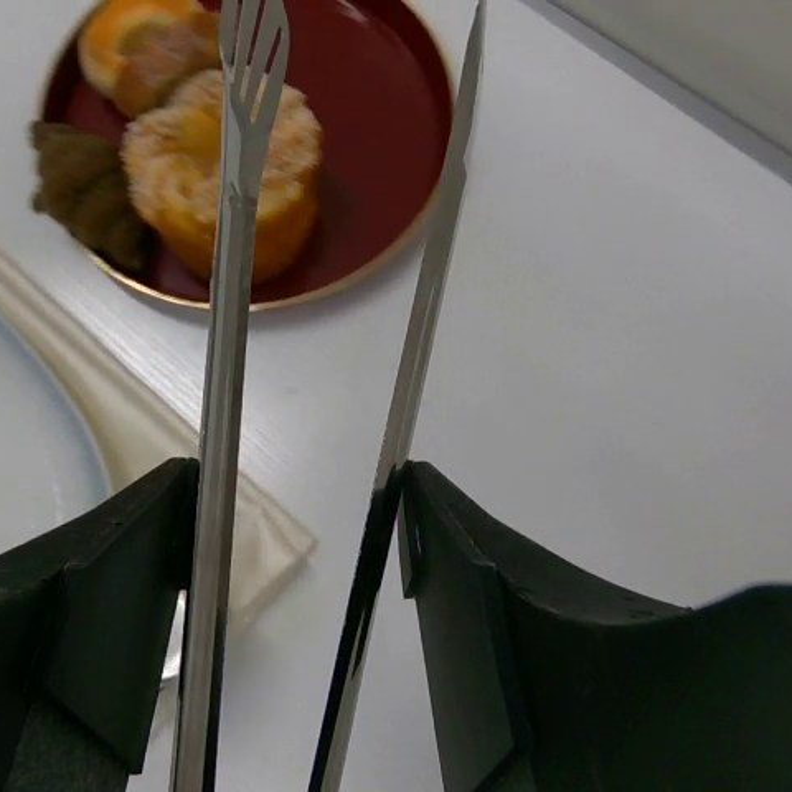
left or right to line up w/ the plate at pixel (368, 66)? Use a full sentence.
For alignment with the plate at pixel (368, 66), the direction of travel is right.
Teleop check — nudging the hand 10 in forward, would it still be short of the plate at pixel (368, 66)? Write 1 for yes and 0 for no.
1
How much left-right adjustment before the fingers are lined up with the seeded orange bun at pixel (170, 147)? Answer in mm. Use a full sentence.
To line the gripper up with the seeded orange bun at pixel (170, 147), it needs to move 89 mm to the left.
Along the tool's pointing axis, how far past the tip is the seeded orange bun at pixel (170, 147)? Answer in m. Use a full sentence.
The gripper's remaining advance to be level with the seeded orange bun at pixel (170, 147) is 0.286 m.
